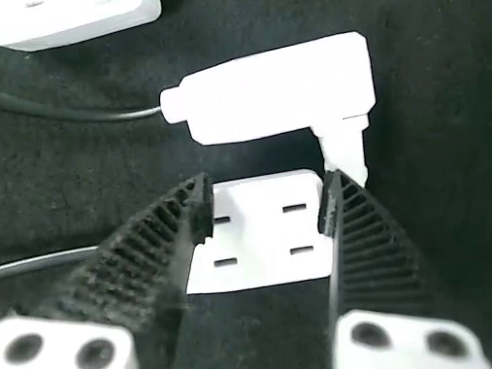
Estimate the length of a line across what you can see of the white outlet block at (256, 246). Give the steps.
Real span: about 3.4 cm
Opposite edges: (246, 179), (262, 286)
Span in the image = sqrt((262 - 246)^2 + (286 - 179)^2) = 108 px
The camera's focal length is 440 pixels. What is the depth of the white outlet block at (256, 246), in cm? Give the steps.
Depth = focal length * real span / span in the image = 440 * 3.4 / 108 = 13.9 cm
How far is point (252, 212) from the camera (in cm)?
13.0
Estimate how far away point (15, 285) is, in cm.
14.9
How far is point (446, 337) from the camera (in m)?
0.07
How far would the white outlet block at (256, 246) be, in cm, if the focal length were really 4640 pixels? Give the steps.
Depth = focal length * real span / span in the image = 4640 * 3.4 / 108 = 146.1 cm
